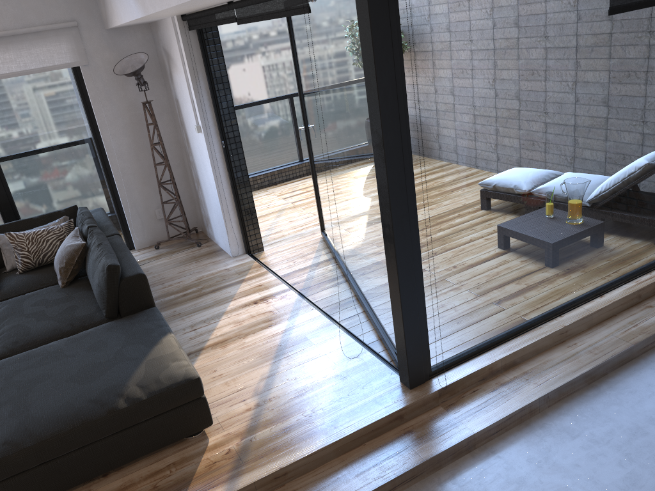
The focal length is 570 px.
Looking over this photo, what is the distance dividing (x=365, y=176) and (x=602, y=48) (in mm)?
1440

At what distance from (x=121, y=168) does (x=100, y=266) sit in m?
2.08

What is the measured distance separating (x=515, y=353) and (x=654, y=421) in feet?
2.42

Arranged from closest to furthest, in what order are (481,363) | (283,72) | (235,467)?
(235,467) → (481,363) → (283,72)

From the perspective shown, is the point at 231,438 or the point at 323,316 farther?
the point at 323,316

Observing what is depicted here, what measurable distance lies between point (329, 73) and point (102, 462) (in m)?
2.49

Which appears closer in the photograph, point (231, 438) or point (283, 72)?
point (231, 438)

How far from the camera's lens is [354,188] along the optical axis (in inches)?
137

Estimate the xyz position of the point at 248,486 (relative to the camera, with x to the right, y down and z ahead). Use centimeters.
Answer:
(-36, 106, 259)

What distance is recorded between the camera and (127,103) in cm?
530

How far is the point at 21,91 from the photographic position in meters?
4.94

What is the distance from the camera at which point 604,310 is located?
3.51 metres

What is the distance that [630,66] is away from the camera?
126 inches

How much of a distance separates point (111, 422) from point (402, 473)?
138 centimetres

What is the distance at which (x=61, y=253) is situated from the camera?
417 centimetres

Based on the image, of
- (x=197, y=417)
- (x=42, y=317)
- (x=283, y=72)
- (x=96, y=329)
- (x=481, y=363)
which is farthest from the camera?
(x=283, y=72)

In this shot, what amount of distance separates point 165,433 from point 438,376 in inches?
57.4

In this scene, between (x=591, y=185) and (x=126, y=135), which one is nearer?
(x=591, y=185)

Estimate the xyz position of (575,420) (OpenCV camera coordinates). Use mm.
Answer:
(1279, 861, 2928)

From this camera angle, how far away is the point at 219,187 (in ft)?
16.1

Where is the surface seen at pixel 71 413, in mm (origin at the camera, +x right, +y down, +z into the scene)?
(-1202, 747, 2661)

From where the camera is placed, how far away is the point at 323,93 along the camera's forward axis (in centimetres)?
380

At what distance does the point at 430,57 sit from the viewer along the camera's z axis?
255cm
